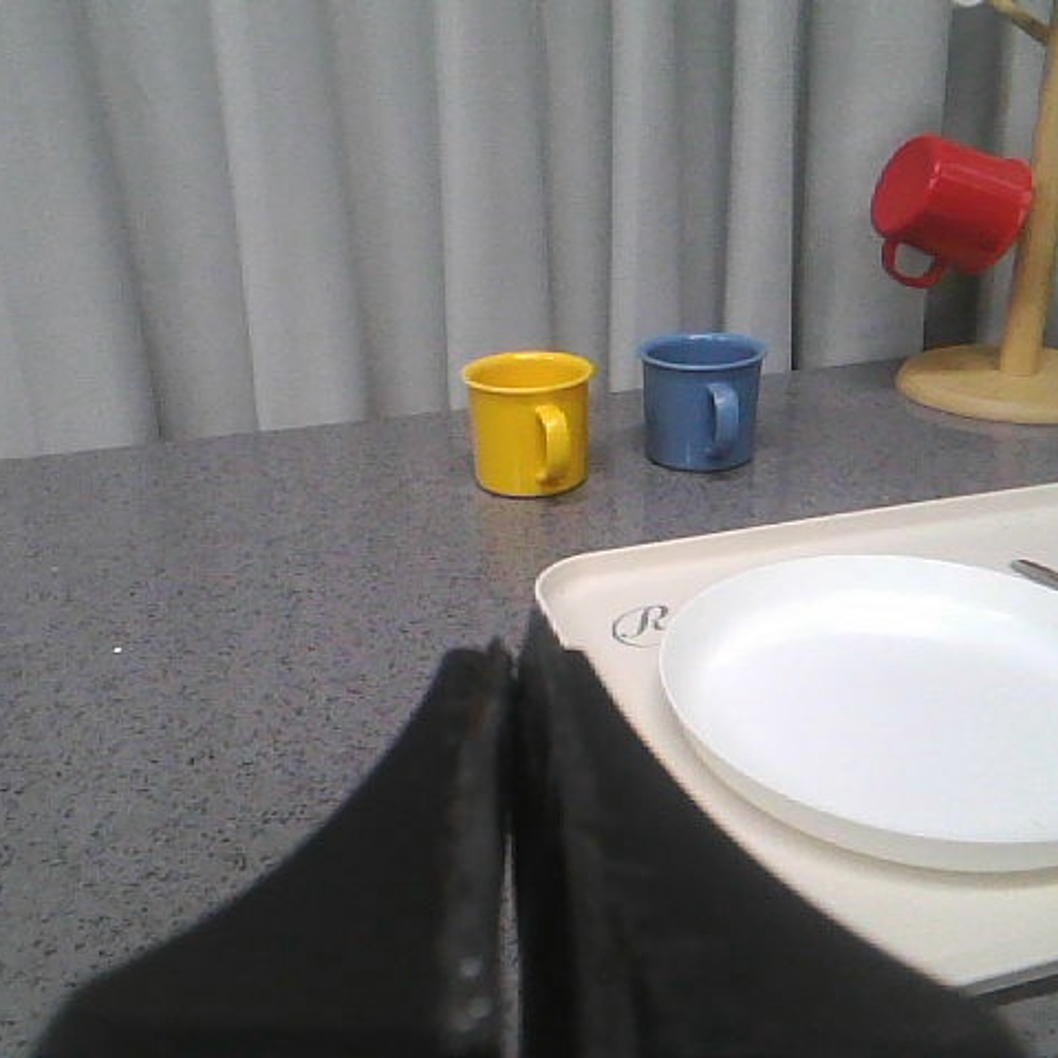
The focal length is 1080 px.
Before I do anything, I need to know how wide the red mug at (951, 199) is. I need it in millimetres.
96 millimetres or so.

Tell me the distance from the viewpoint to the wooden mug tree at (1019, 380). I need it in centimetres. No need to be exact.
I'd say 76 centimetres.

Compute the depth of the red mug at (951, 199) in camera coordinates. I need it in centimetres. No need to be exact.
Around 68 centimetres.

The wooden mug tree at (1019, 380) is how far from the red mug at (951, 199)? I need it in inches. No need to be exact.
6 inches

